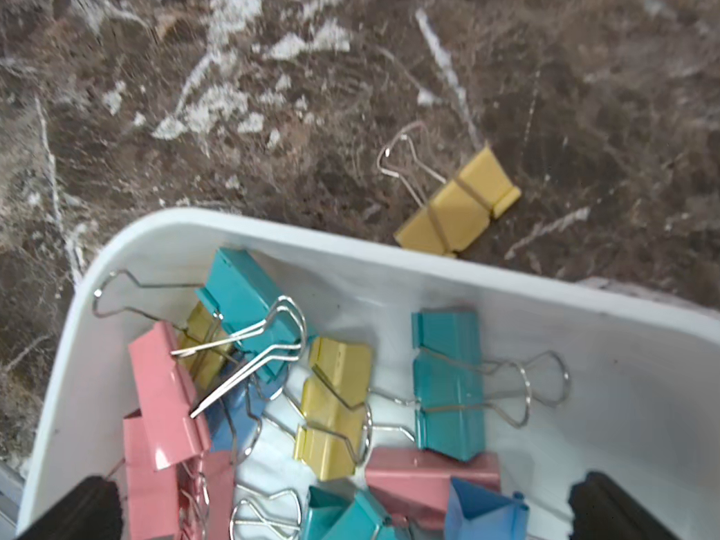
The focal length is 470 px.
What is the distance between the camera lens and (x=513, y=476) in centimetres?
19.0

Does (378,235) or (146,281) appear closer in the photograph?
(146,281)

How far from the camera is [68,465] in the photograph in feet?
0.590

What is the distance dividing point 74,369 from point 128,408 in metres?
0.033

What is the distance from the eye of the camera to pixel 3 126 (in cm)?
28.1

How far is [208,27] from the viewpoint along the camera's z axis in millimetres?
249

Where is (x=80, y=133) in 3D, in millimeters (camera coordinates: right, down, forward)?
(-167, -76, 265)

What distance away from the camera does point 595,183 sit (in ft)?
0.641

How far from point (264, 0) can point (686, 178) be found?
214 millimetres

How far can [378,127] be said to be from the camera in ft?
0.722

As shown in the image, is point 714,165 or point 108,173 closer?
point 714,165

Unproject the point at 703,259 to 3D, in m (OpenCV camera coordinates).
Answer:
(0.130, -0.004, 0.184)

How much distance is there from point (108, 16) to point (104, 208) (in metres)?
0.113

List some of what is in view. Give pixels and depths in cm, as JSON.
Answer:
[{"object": "storage box", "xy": [685, 397], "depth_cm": 17.4}]

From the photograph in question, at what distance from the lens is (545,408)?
19.0 cm

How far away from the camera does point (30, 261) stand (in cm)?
26.6

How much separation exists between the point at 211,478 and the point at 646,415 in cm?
17.5

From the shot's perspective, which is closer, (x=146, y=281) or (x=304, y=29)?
(x=146, y=281)
